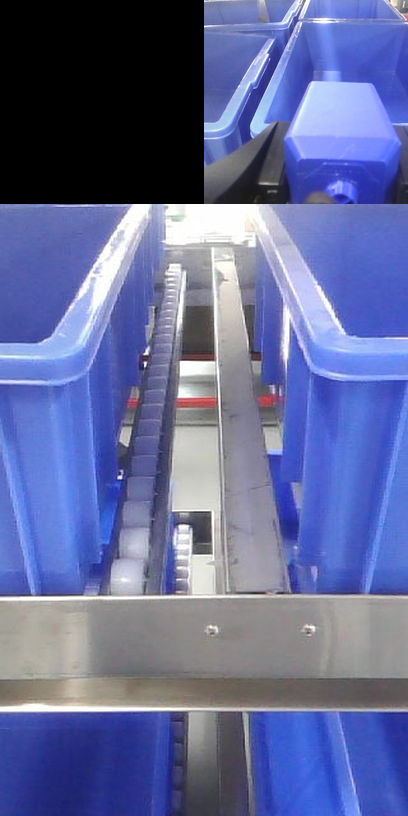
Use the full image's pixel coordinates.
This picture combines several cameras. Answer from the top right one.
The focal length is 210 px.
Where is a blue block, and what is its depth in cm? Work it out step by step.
Pixel: (341, 140)
Endpoints: (284, 142), (400, 142)
Size in the image = 400 - 284 = 116 px
Physical size ≈ 4.0 cm
Depth = focal length · physical size / size in the image = 210 · 4.0 / 116 = 7.2 cm
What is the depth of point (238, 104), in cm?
32.3
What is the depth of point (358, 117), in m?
0.085
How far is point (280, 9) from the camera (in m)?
0.892
